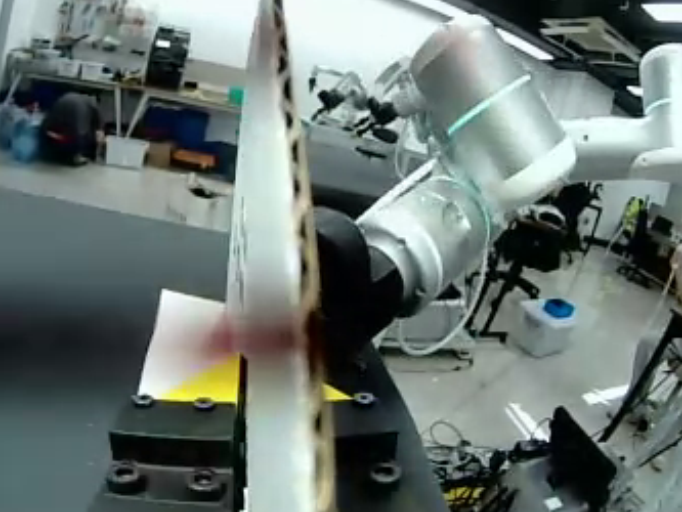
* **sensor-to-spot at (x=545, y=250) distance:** 2.70 meters
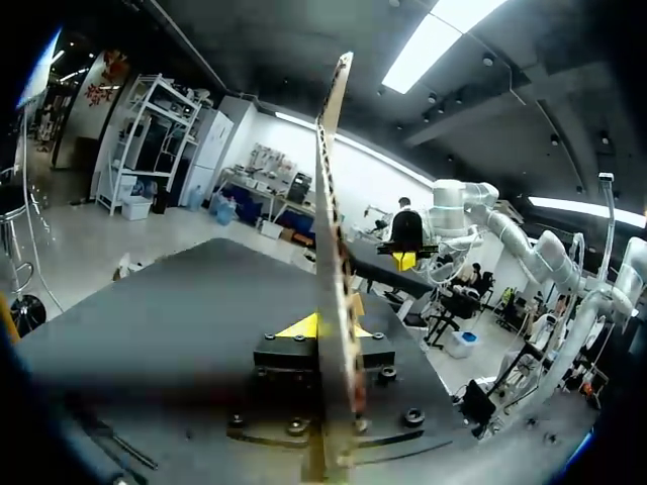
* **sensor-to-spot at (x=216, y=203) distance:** 3.61 meters
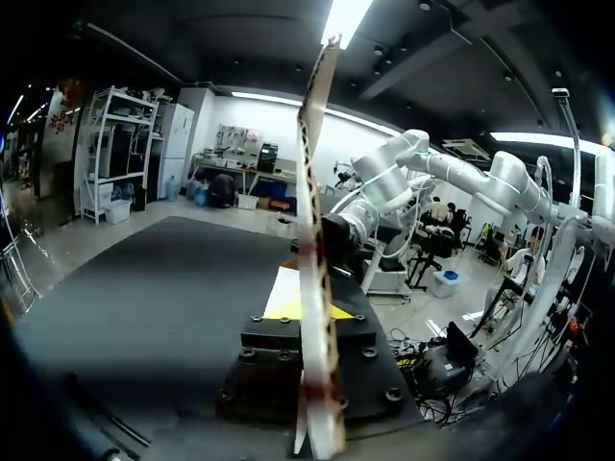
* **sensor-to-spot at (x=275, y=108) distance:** 4.35 meters
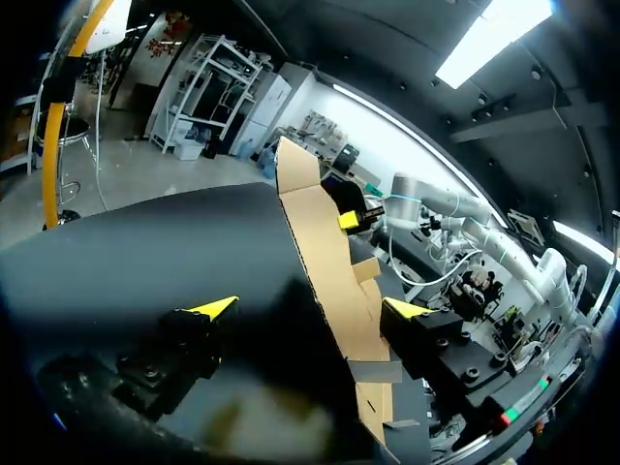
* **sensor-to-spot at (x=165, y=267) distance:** 0.23 meters
